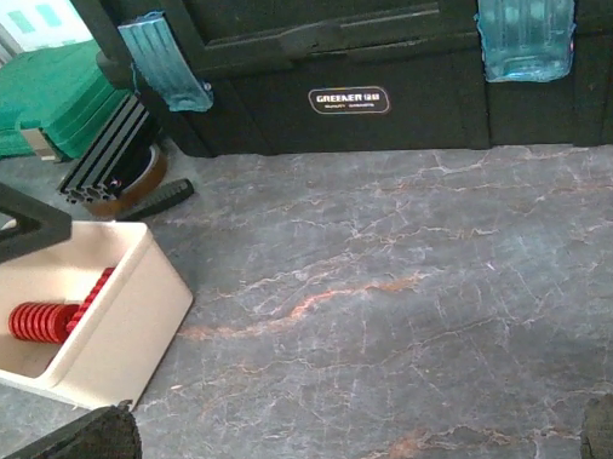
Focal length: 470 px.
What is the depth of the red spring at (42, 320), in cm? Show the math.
True size ≈ 2.7 cm
Edge pixels: (41, 342), (44, 303)
Apparent size = √((44 - 41)² + (342 - 303)²) = 39 px
Distance from the camera = focal length · true size / apparent size = 470 · 2.7 / 39 = 32.5 cm
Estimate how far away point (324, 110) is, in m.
0.35
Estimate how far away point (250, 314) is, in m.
0.31
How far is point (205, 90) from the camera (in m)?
0.35
